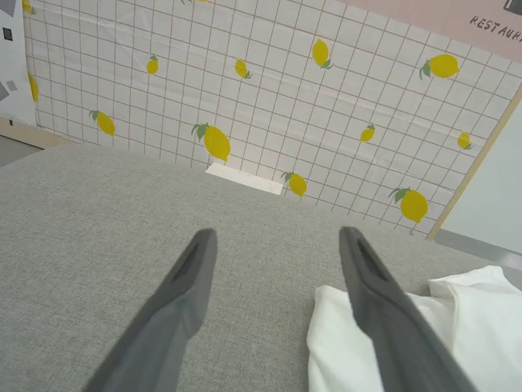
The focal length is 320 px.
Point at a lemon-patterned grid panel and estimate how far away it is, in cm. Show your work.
Position in the image: (253, 89)
Edge pixels: (24, 19), (481, 146)
Apparent span = √((481 − 24)² + (146 − 19)²) = 474 px
Physical span ≈ 124.6 cm
Depth = focal length × physical span / apparent span = 320 × 124.6 / 474 = 84.1 cm
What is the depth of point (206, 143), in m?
0.93
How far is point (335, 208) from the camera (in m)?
0.95
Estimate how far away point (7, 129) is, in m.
1.02
